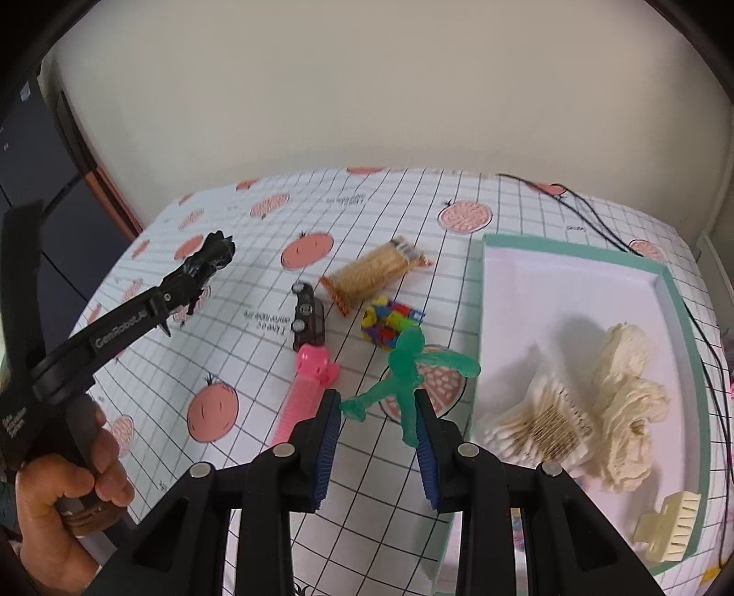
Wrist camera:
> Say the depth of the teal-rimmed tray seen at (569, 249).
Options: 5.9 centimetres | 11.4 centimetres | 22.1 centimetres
22.1 centimetres
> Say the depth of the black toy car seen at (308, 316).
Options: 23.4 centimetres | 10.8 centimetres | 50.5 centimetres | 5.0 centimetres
23.4 centimetres
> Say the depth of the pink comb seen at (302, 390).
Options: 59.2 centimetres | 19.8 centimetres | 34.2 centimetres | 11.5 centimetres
19.8 centimetres
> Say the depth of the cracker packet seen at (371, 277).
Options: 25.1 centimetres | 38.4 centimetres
25.1 centimetres
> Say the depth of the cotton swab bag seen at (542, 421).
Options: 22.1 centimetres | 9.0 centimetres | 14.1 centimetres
14.1 centimetres
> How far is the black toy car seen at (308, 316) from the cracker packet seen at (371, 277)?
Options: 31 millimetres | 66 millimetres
66 millimetres
